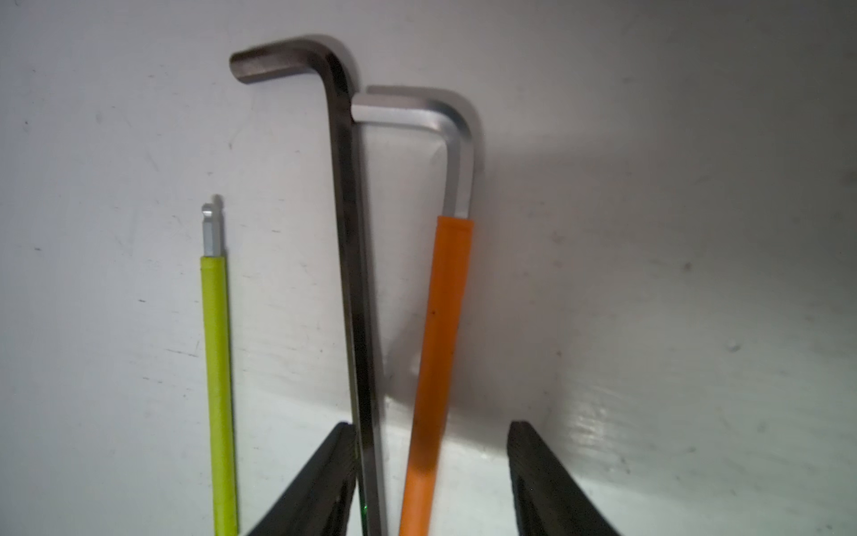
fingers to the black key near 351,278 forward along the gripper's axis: 27 mm
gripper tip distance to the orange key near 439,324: 34 mm
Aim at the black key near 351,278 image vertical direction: up
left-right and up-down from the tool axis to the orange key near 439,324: 3 mm to the right; 31 mm up
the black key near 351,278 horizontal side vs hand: left
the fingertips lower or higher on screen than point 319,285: lower
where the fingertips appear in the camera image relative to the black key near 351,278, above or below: below
